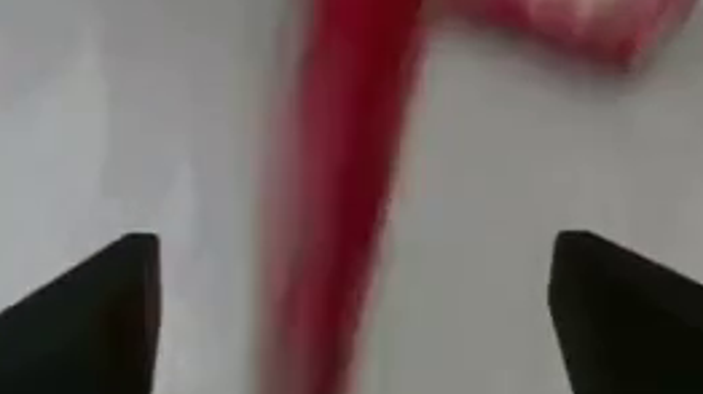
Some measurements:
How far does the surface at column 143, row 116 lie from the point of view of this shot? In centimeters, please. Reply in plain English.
Seen from the camera, the surface at column 143, row 116 lies at a depth of 33.3 centimeters.

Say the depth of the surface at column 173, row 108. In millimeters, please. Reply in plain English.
Measured from the camera, the surface at column 173, row 108 is 338 millimeters away.

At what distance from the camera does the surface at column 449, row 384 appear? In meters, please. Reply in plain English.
The range from the camera to the surface at column 449, row 384 is 0.259 meters.

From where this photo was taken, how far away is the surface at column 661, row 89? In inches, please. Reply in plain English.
In camera coordinates, the surface at column 661, row 89 has a depth of 14.6 inches.

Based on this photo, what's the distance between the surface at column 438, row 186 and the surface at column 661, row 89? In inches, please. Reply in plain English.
The surface at column 661, row 89 lies at a distance from the surface at column 438, row 186 of about 4.7 inches.

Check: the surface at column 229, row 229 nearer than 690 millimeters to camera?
Yes.

